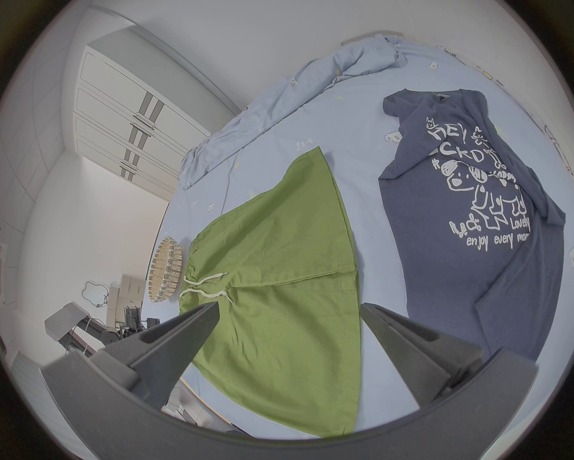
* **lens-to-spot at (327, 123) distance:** 36 cm
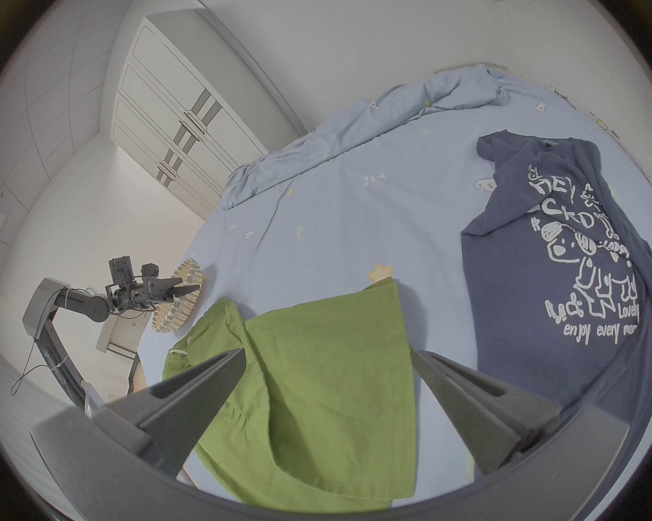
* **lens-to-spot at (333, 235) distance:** 34 cm
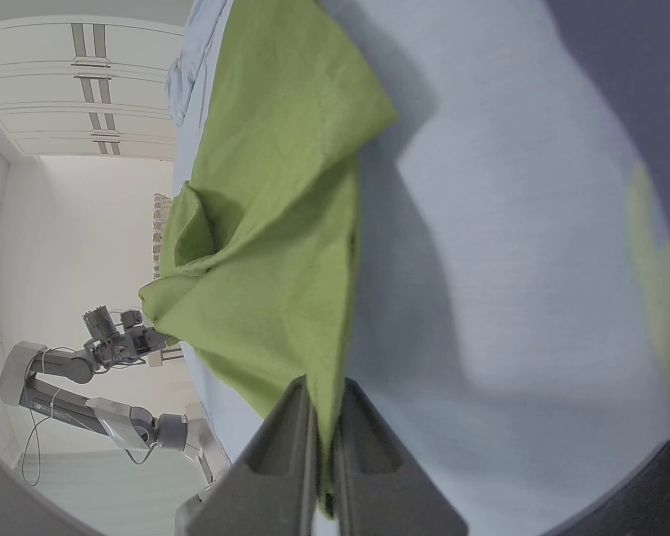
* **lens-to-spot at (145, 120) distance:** 134 cm
